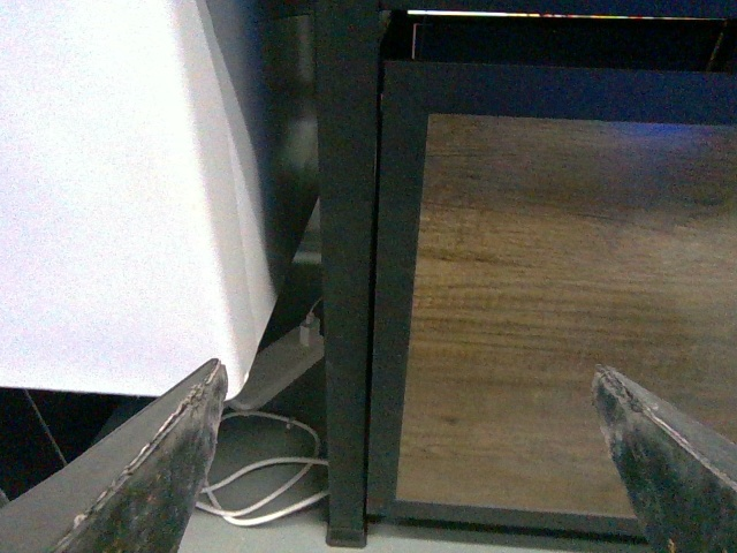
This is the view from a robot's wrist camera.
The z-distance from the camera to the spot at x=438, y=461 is 0.489 meters.
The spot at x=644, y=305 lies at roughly 0.366 meters from the camera.
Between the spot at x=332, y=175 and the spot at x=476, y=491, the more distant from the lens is the spot at x=476, y=491.
